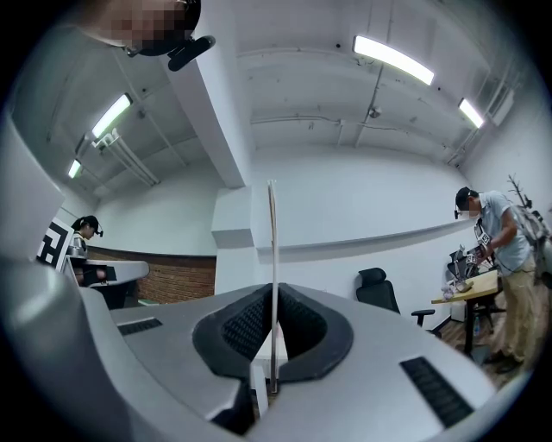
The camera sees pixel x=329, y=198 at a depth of 4.9 feet.
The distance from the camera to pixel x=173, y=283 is 4.4 feet.
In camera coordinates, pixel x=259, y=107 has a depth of 5.3 feet.
